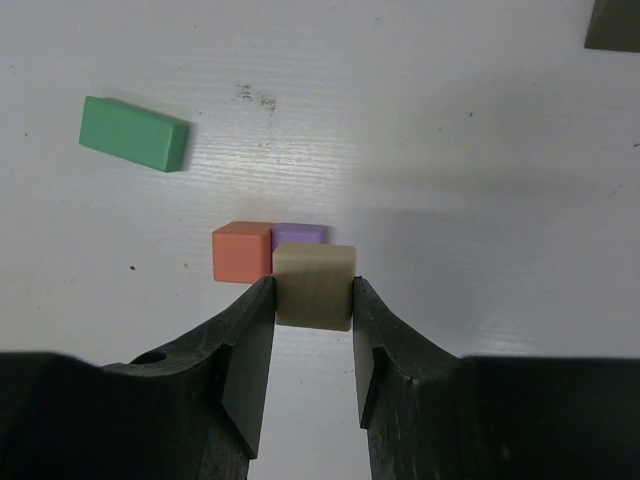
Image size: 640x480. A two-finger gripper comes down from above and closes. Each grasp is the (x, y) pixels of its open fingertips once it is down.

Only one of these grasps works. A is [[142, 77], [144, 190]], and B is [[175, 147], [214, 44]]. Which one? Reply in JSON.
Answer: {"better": "A", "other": "finger_hits_object"}

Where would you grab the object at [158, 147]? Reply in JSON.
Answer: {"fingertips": [[131, 176], [146, 91]]}

